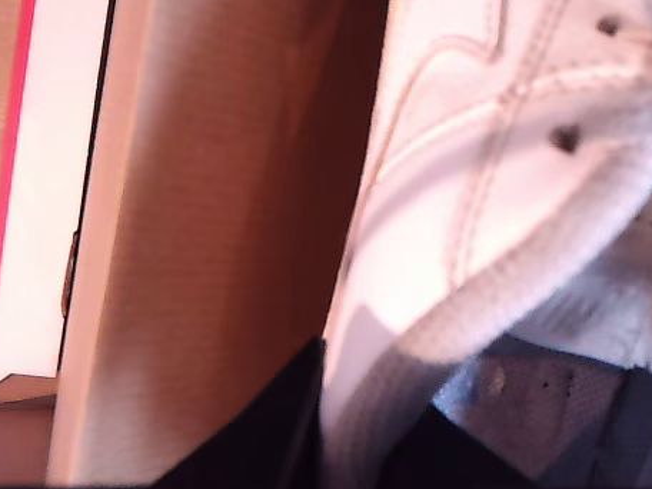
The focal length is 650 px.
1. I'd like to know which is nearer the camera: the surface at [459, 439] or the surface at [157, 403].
the surface at [459, 439]
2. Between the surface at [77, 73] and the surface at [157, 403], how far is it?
20.5 cm
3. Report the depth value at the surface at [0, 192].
32.3 cm
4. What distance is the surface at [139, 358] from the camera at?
16.5 cm
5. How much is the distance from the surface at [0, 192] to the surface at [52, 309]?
6.4 cm
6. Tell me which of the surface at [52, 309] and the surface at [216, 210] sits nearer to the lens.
the surface at [216, 210]
